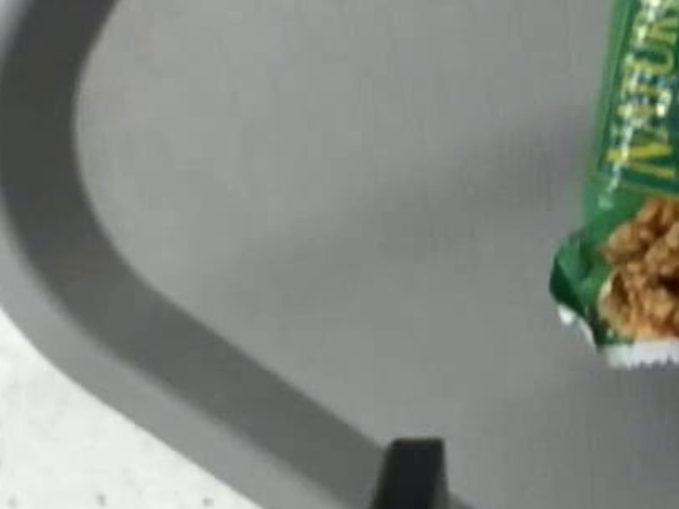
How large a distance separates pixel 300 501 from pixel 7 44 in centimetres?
10.4

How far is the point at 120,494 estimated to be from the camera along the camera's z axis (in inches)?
11.31

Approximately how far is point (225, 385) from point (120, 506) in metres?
0.050

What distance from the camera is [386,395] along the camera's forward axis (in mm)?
257

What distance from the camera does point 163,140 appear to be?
0.252 metres

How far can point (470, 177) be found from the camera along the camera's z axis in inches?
9.32

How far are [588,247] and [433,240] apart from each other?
4.0 centimetres

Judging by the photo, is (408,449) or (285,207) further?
(285,207)

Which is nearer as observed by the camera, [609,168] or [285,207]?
[609,168]

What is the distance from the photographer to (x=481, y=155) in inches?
9.23

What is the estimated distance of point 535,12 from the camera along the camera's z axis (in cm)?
22.3

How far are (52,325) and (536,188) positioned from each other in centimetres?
10.1

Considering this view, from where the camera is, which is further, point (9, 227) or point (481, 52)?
point (9, 227)

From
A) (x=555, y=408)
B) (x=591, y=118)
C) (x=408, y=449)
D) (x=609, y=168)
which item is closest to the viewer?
(x=408, y=449)

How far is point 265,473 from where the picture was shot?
25.5 cm

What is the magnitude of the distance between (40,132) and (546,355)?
0.355 ft

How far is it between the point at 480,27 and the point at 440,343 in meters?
0.065

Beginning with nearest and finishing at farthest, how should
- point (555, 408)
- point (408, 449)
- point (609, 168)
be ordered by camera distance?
point (408, 449), point (609, 168), point (555, 408)

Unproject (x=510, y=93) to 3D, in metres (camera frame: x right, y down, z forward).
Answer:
(0.032, -0.030, 0.229)

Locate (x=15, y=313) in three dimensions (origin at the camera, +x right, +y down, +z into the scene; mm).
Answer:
(-63, 12, 257)

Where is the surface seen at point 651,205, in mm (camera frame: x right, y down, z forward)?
(53, -9, 202)

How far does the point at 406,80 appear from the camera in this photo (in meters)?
0.234

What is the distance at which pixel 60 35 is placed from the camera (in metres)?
0.243
